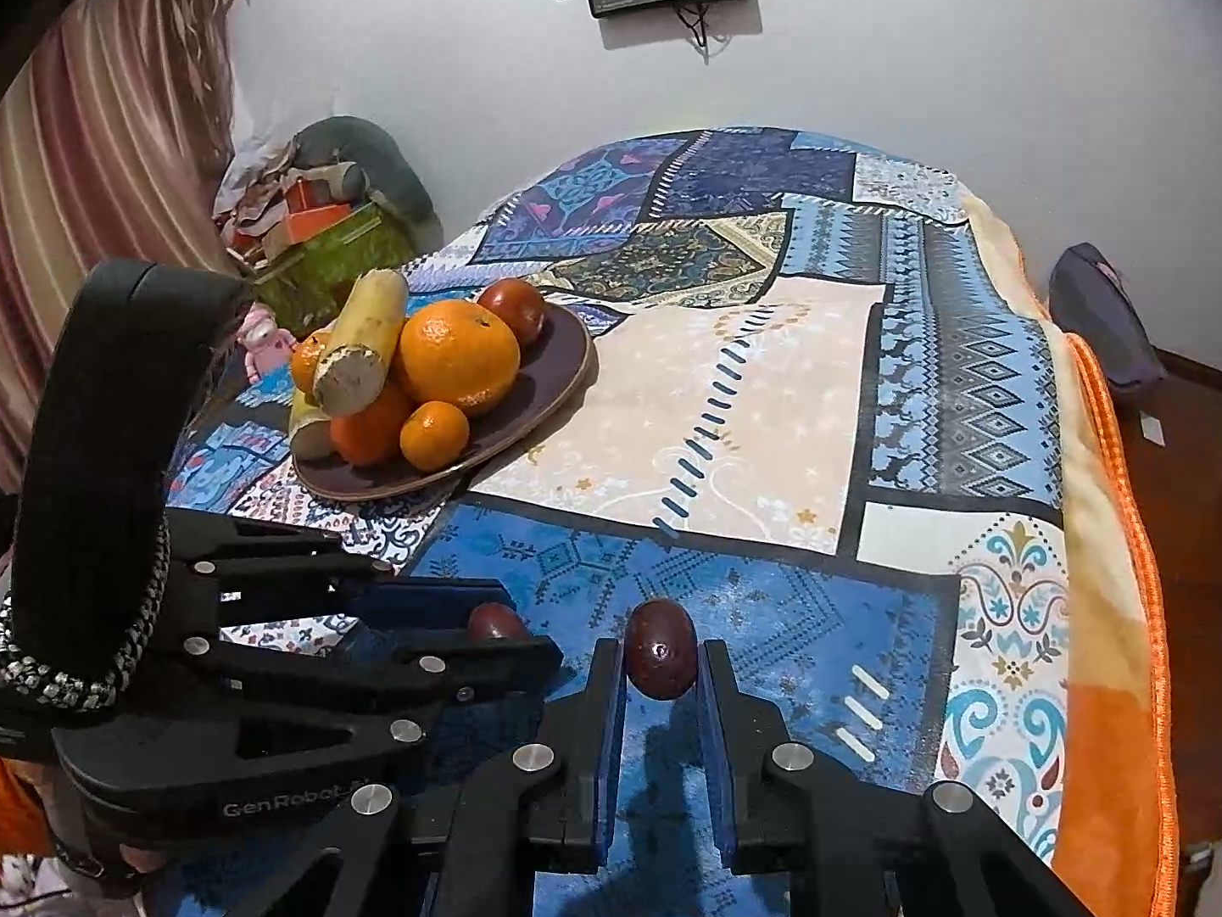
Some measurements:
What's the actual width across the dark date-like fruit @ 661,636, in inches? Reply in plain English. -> To grasp the dark date-like fruit @ 661,636, the gripper must open about 0.7 inches.
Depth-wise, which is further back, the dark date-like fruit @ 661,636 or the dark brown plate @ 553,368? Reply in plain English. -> Of the dark date-like fruit @ 661,636 and the dark brown plate @ 553,368, the more remote from the camera is the dark brown plate.
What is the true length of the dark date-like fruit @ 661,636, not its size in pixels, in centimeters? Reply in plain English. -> At full length, the dark date-like fruit @ 661,636 measures close to 2.4 centimeters.
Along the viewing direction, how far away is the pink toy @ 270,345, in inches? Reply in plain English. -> The pink toy @ 270,345 lies at roughly 32.8 inches from the camera.
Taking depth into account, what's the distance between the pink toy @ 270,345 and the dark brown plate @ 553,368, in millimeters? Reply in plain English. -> The actual distance between the pink toy @ 270,345 and the dark brown plate @ 553,368 is close to 973 millimeters.
